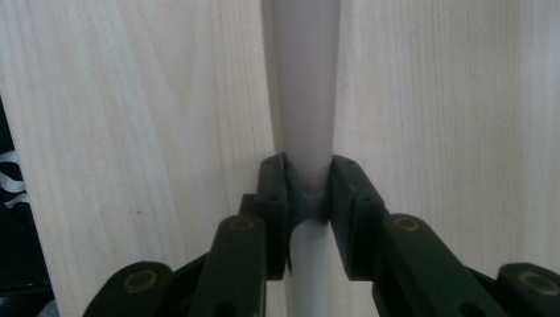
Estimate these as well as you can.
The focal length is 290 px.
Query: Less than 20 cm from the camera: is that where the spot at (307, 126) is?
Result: Yes.
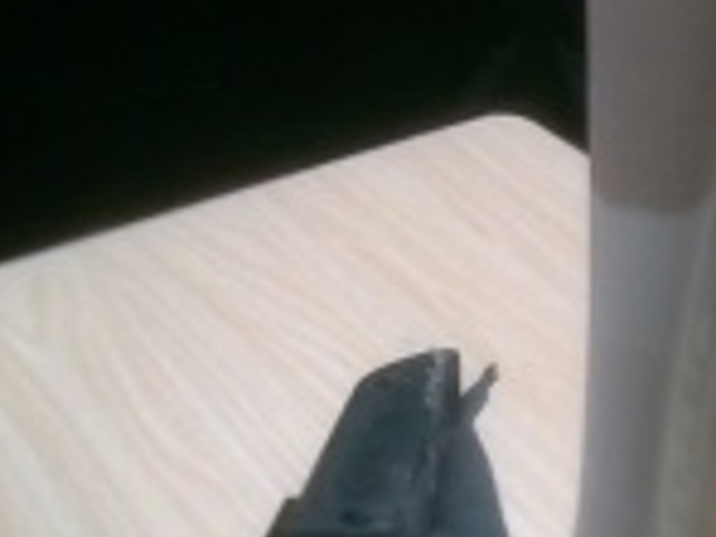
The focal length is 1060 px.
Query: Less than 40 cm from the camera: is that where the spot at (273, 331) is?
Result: No.
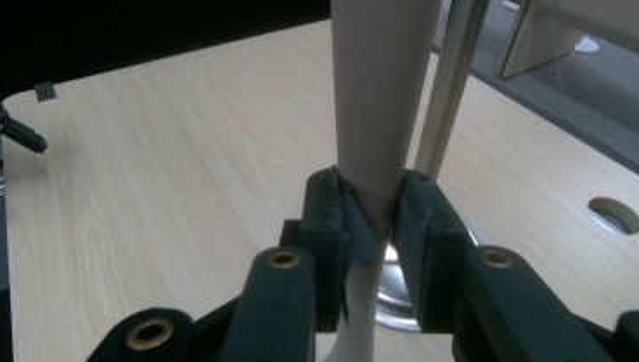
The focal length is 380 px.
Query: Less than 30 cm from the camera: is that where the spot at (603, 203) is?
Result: No.
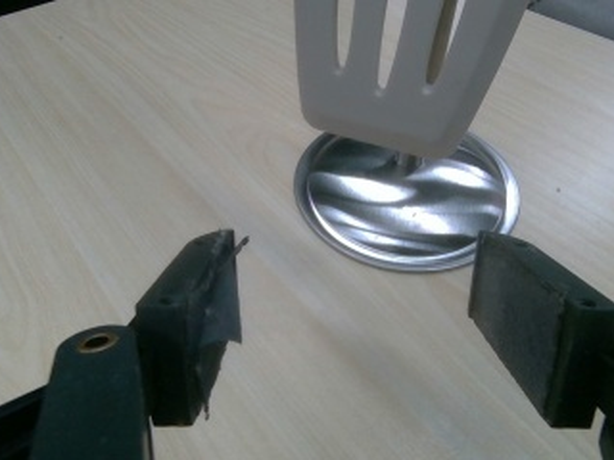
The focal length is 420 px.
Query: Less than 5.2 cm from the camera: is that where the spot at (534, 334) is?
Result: No.
